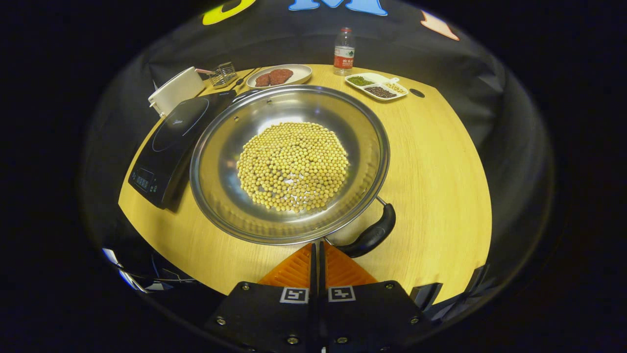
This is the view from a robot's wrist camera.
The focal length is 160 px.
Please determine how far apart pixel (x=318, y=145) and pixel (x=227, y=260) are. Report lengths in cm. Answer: 24.4cm.
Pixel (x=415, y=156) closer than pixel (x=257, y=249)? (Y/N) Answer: N.
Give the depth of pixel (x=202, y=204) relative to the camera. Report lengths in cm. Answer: 15.0cm.
